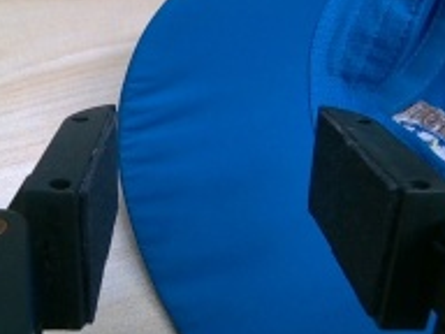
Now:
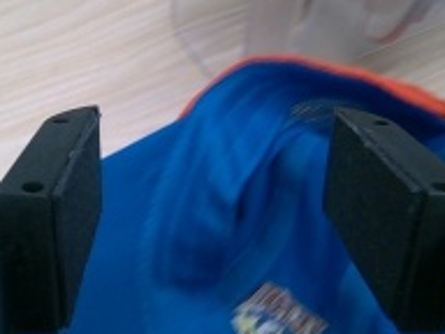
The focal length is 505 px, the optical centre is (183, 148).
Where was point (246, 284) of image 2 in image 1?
[398, 100]
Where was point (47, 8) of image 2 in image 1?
out of view
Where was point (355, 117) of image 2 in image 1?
on the gripper
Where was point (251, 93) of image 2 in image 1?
out of view
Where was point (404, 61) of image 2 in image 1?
out of view
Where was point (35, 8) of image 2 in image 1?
out of view
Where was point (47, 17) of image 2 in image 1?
out of view
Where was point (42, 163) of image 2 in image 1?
on the gripper
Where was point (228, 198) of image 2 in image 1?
out of view
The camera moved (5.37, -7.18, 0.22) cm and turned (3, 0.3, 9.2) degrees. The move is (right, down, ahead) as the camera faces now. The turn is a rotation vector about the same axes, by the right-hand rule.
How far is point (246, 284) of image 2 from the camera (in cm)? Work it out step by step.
In image 1: (398, 100)
Lens distortion: small
With the camera's turn undone = (398, 100) rotated by (-3, -0.3, -9.2) degrees = (386, 93)
Parallax in y = 93 - 284 = -191 px
Pixels from centre = 93 - 148 = -55 px
Depth = (focal length · move down - pixels from centre · move ahead) / parallax = (505 · (-7.18) - (-55) · 0.22) / (-191) = (-3625.9 - (-12.1)) / (-191) = -3613.8 / (-191) = 18.9 cm
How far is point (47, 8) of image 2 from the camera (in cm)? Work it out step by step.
In image 1: out of view, so can't triangulate
Depth ≈ 28.8 cm
